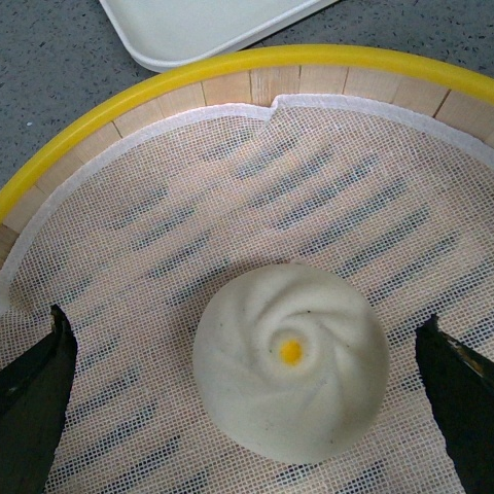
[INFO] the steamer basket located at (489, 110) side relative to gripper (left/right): Right
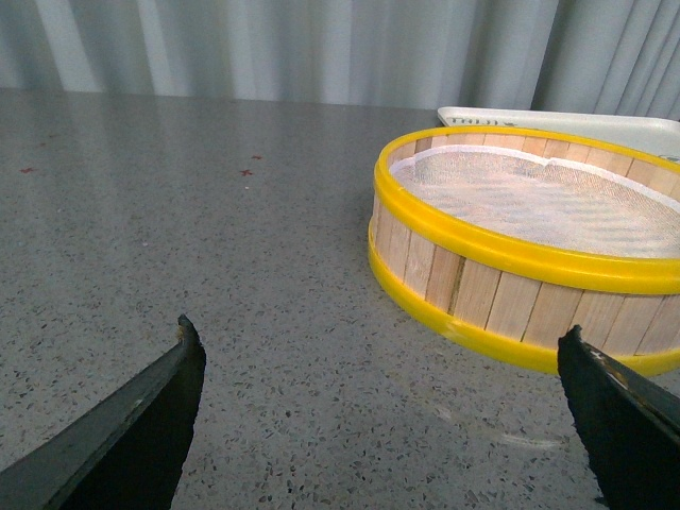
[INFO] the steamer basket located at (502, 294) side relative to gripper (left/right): Right
